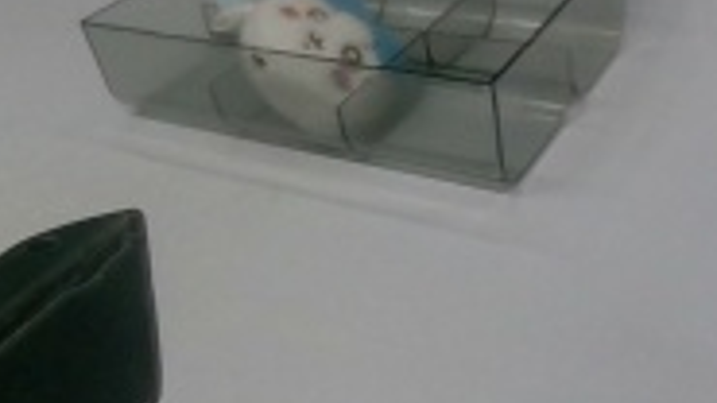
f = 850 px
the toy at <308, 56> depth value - 0.285m.
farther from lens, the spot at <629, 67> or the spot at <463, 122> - The spot at <629, 67>.
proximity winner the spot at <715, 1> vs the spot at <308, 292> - The spot at <308, 292>.
